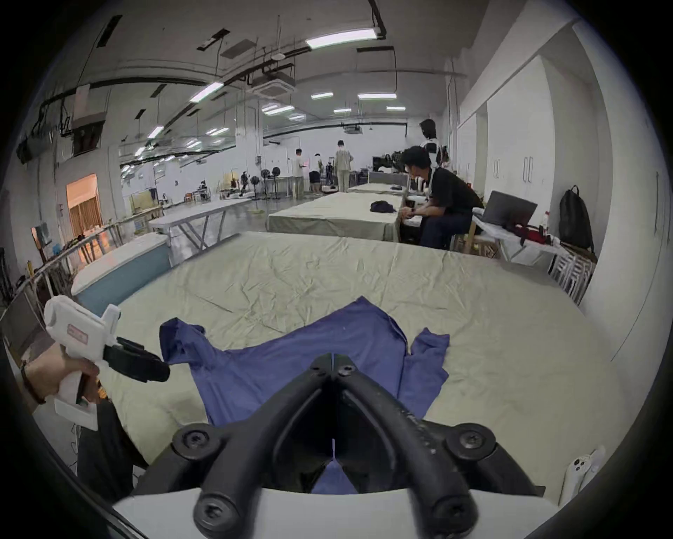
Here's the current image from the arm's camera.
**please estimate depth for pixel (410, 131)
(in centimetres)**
590.5 cm

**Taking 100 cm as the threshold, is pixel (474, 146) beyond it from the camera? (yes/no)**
yes

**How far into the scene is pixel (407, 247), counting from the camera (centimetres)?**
96.0 cm

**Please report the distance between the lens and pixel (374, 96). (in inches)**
174.0 in

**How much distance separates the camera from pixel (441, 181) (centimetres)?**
126.9 cm

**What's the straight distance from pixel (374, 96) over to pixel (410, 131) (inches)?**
86.5 in

